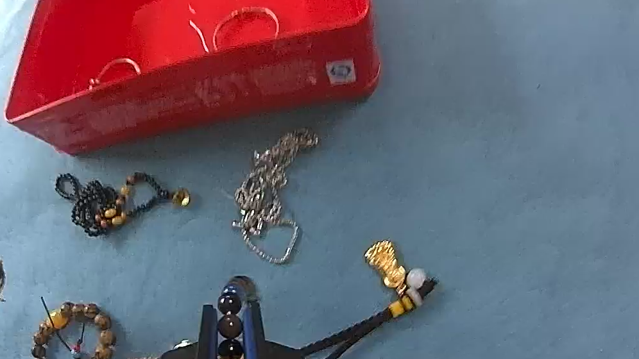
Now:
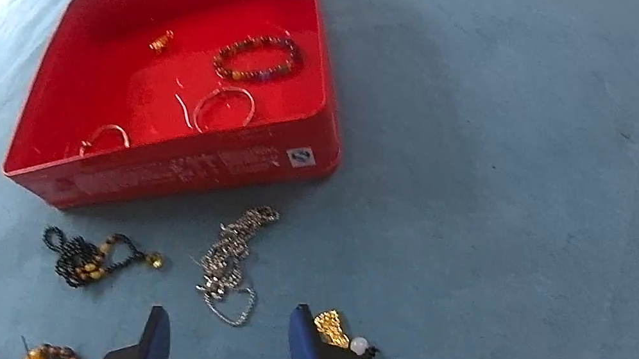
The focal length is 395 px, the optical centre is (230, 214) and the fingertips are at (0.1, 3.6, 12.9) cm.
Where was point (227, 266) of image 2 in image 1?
[265, 198]
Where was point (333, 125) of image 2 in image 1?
[373, 36]
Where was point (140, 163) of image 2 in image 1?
[159, 91]
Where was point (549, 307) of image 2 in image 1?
[602, 233]
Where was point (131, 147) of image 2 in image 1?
[147, 74]
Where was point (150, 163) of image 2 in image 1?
[170, 89]
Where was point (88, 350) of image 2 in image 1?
[114, 304]
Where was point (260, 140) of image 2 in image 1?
[296, 54]
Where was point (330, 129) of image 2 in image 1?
[371, 41]
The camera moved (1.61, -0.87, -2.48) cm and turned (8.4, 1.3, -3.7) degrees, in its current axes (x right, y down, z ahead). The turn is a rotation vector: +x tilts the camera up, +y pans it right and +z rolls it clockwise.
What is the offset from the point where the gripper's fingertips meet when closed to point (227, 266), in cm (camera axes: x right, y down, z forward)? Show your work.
In image 1: (265, 198)
Lens distortion: small
With the camera's turn undone = (265, 198) rotated by (-8.4, -1.3, 3.7) degrees = (255, 258)
Parallax in x = 255 - 227 = 28 px
Pixels from centre = 255 - 230 = 25 px
Depth = (focal length × move right - pixels from centre × move ahead) / parallax = (395 × 1.61 - 25 × (-2.48)) / 28 = (635.95 - (-62)) / 28 = 697.95 / 28 = 24.9 cm
Right of the camera = (x - centre x) × depth / focal length = (227 - 230) × 24.9 / 395 = -0.2 cm
Down from the camera = (y - centre y) × depth / focal length = (266 - 214) × 24.9 / 395 = 3.3 cm
From the fingertips = (right, down, depth) - fingertips = (-0.2, 3.3, 24.9) - (0.1, 3.6, 12.9) = (-0.3, -0.3, 12.0) cm
Between the fingers? no
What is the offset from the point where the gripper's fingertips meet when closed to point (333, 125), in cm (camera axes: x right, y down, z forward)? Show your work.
In image 1: (373, 36)
Lens distortion: too large to triangulate
Estimated depth ≈ 22.3 cm
Right of the camera ≈ 6.1 cm
Down from the camera ≈ -5.3 cm
From the fingertips = (right, down, depth) - fingertips = (6.1, -5.3, 22.3) - (0.1, 3.6, 12.9) = (6.0, -8.9, 9.4) cm
Between the fingers? no
